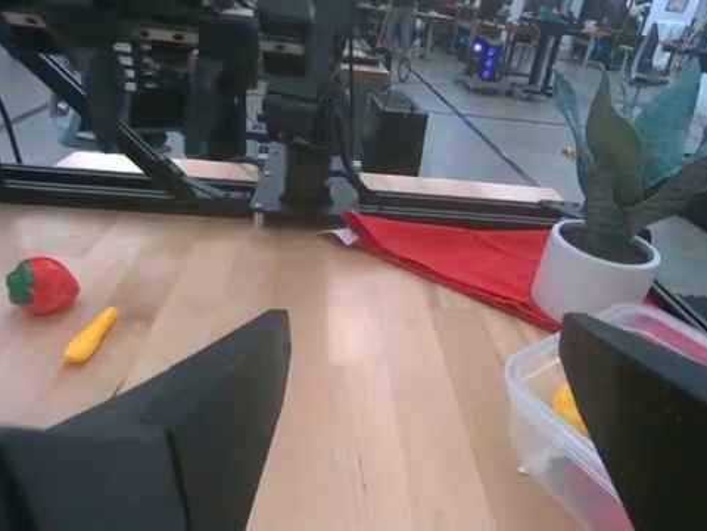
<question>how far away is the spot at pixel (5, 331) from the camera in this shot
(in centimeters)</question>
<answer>Approximately 37.3 centimeters.</answer>
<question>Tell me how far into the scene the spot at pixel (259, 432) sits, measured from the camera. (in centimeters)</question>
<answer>Approximately 9.3 centimeters.</answer>
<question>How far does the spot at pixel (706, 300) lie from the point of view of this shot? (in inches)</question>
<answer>Approximately 83.4 inches.</answer>
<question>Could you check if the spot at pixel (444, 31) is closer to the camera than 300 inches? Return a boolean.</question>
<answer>True</answer>
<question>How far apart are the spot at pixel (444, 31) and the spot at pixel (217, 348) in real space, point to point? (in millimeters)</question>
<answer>Approximately 5159 millimeters.</answer>
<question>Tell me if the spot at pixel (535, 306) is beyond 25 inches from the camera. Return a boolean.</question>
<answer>False</answer>
